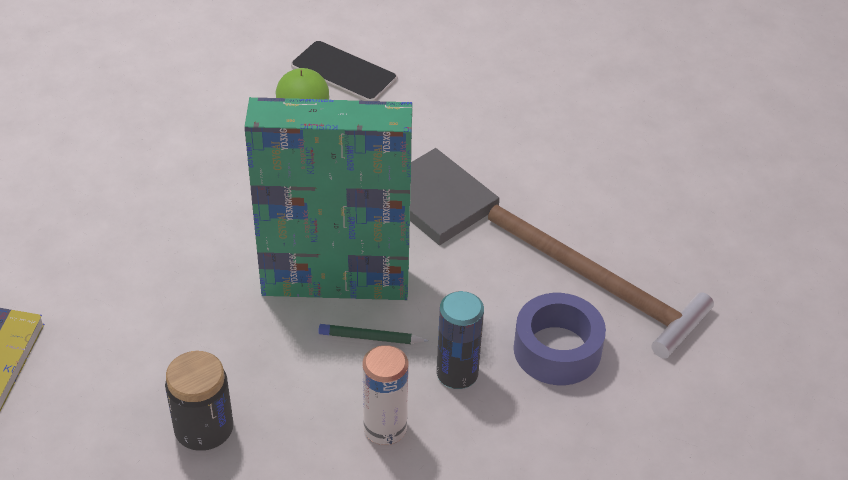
camera to the can @ column 385, row 394 distance pls
(in centimetres) A rough figure will do. Number only. 151
How far apart, point to point, are the can @ column 385, row 394 and the jar @ column 199, row 400 (centimetres)? A rough figure will do. Number only. 21
What's the straight distance from the surface at column 256, row 170 over to the hammer @ column 612, row 283 (centimetres)? A rough figure will do. Number only. 50
Of the jar @ column 199, row 400 and the hammer @ column 612, row 283, is the latter farther from the camera? yes
